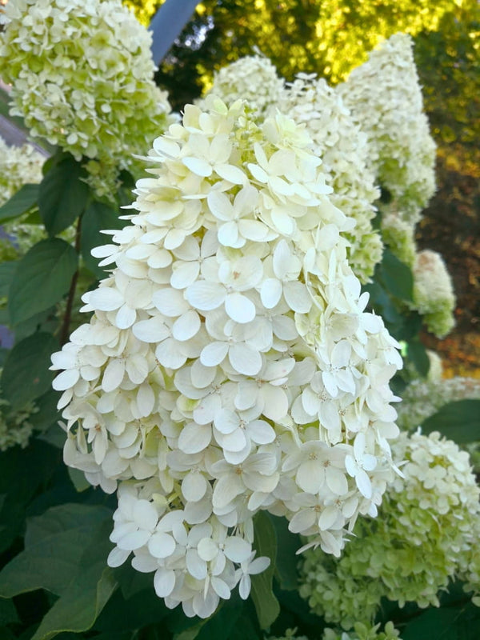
1. Please work out how wide the drooping flower head at (228,362) is.
Options: 5.4 inches | 1.8 inches | 3.1 inches | 9.3 inches
5.4 inches
2. Which of the brown stem at (71,291) and the small green leaflet at (266,576) is at the greater distance from the camera?
Options: the small green leaflet | the brown stem
the brown stem
3. Tell me how far it is between the drooping flower head at (228,362) and the brown stem at (71,291).
Options: 4.4 inches | 7.3 inches | 2.7 inches | 12.1 inches
12.1 inches
4. Guess the length of the drooping flower head at (228,362).
Options: 11.9 inches | 8.0 inches | 5.4 inches
8.0 inches
5. distance from camera to the drooping flower head at (228,362)?
Options: 10.1 inches | 14.5 inches | 7.0 inches | 20.8 inches
14.5 inches
